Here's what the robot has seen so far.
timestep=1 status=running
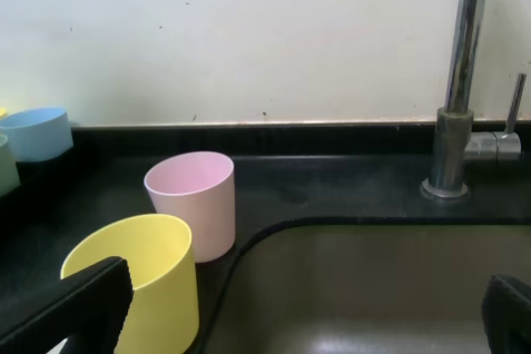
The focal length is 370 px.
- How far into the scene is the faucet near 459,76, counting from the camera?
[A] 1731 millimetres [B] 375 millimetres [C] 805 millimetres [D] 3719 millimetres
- [B]
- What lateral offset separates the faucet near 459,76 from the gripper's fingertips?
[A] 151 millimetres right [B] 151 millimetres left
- [A]
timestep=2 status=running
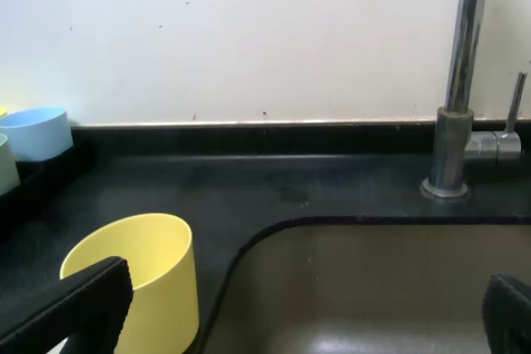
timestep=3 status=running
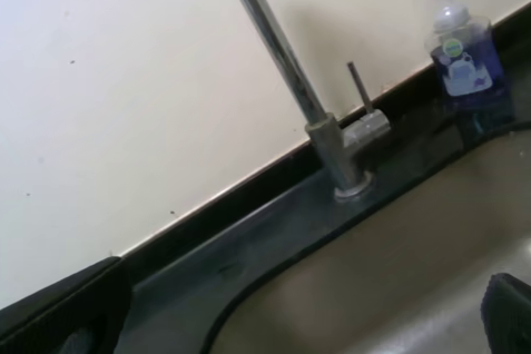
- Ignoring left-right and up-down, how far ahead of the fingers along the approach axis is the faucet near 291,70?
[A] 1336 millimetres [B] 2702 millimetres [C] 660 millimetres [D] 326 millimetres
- [D]
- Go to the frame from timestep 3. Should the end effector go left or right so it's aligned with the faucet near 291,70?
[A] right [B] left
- [B]
